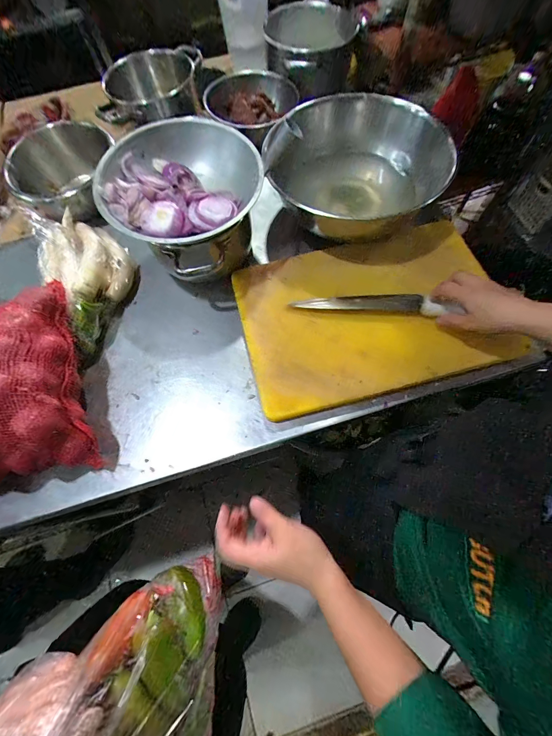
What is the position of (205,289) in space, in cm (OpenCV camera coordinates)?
(-13.8, -15.3, 59.8)

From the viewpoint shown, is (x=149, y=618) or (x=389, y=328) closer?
(x=149, y=618)

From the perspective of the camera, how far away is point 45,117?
2.582ft

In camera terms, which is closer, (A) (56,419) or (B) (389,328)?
(A) (56,419)

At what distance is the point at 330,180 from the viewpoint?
2.053 feet

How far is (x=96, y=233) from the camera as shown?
602mm

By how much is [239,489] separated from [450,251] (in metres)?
0.579

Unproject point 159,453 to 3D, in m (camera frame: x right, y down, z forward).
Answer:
(-0.186, 0.138, 0.487)

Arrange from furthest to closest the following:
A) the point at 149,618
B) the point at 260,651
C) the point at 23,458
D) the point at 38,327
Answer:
the point at 260,651, the point at 38,327, the point at 23,458, the point at 149,618

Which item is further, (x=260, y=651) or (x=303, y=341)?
(x=260, y=651)

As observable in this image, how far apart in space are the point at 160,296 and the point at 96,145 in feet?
1.320

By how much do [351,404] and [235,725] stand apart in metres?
0.666

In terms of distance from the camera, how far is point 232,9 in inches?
28.88

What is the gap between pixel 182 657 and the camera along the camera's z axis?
0.302 m

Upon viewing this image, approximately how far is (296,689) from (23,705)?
1.191 metres

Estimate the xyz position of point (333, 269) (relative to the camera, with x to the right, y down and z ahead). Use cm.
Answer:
(11.0, -18.8, 58.2)

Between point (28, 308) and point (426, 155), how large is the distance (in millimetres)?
803

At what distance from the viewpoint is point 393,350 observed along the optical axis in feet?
1.716

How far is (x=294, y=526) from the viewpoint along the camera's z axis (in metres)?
0.334

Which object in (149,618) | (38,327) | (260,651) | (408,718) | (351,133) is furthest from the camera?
(260,651)

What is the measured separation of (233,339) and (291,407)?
0.170 m

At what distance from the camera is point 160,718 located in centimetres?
27.2

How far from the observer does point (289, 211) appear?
1.830 ft
